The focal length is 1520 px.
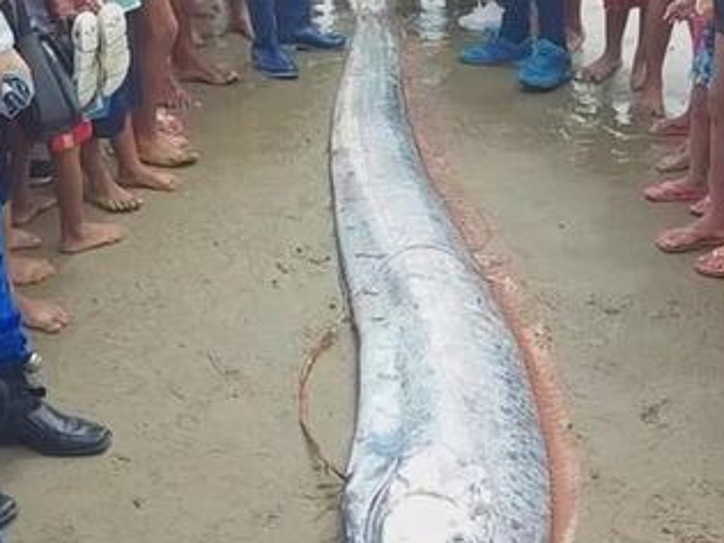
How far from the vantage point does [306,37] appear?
7.07m

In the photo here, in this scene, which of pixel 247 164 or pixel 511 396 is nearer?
pixel 511 396

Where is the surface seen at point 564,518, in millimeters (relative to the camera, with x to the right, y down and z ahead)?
(462, 564, 3470)

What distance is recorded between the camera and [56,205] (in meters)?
5.22

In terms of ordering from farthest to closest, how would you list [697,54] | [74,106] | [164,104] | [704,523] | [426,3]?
[426,3]
[164,104]
[697,54]
[74,106]
[704,523]

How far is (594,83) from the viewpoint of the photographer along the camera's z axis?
654 cm

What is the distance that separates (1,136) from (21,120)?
7 cm

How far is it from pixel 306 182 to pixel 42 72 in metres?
1.50

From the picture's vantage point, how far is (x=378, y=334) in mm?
4165

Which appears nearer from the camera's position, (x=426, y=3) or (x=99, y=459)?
(x=99, y=459)

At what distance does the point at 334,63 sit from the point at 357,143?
1385 mm

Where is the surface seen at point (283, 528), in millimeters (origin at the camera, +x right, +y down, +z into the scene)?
(-178, 583, 3476)

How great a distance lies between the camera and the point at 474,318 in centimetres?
417

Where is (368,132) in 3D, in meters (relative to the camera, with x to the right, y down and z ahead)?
(0.03, -0.52, 5.66)

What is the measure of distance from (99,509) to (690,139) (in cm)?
278

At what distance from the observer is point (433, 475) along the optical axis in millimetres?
3254

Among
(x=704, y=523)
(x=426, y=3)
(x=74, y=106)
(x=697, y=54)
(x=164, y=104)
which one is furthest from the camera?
(x=426, y=3)

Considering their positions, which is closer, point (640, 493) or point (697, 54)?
point (640, 493)

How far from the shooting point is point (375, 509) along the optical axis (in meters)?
3.25

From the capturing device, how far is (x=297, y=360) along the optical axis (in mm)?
4237

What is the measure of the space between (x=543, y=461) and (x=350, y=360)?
31.3 inches

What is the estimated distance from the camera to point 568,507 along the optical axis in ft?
11.5

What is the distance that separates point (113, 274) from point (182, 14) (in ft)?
6.70
